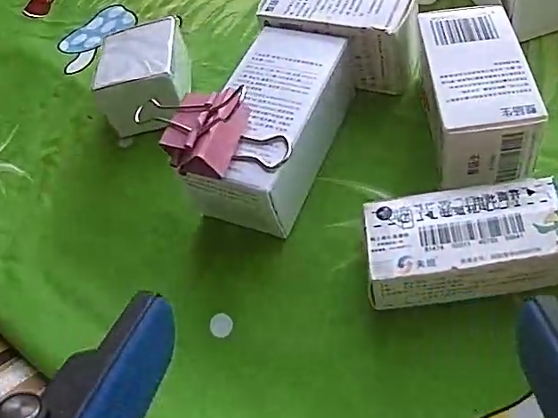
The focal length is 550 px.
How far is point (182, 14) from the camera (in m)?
0.32
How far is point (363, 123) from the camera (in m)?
0.25
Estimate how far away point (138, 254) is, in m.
0.22
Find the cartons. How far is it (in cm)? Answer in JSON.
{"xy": [463, 256], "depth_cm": 17.9}
